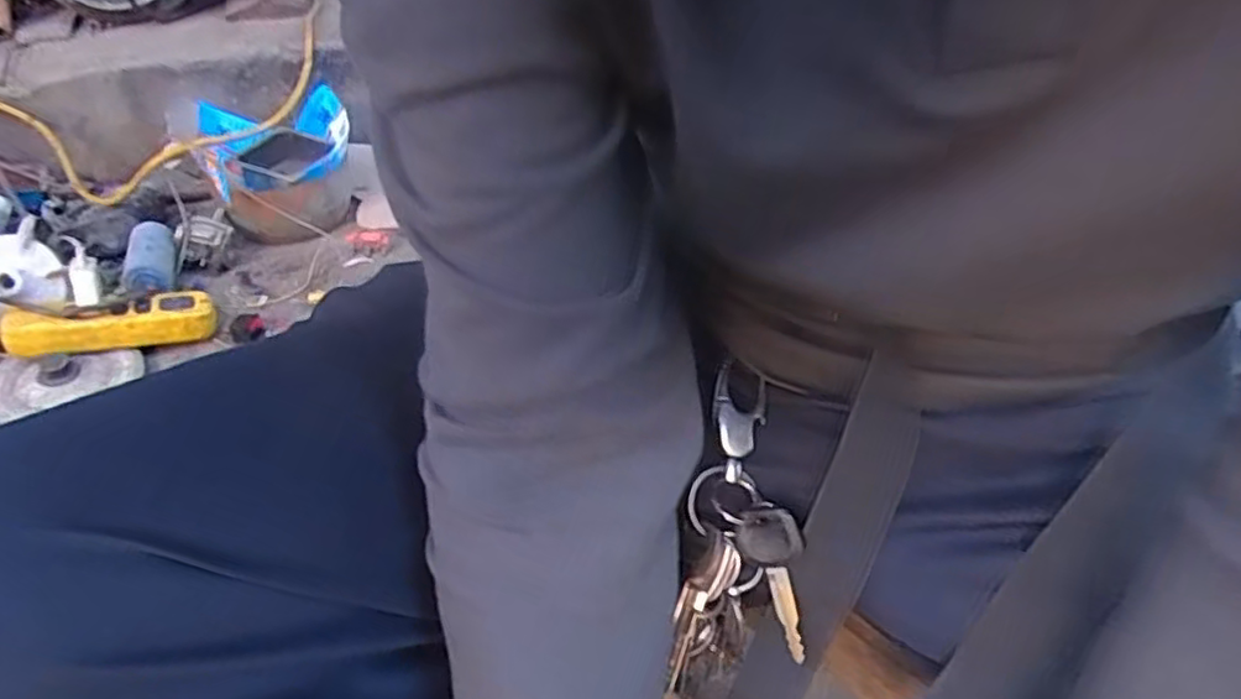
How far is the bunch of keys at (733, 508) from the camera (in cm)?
34.8
